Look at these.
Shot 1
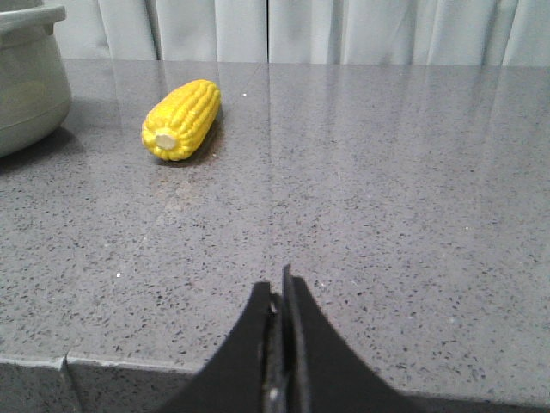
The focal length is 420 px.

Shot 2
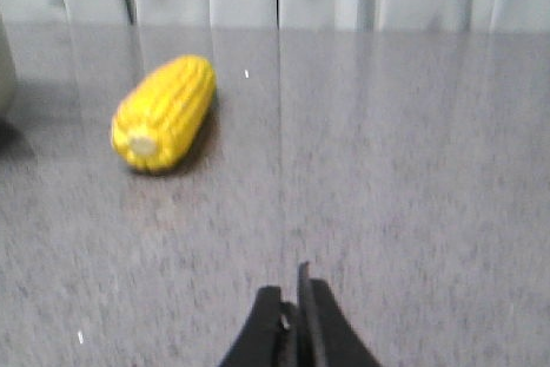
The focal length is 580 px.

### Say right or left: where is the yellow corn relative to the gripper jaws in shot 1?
Left.

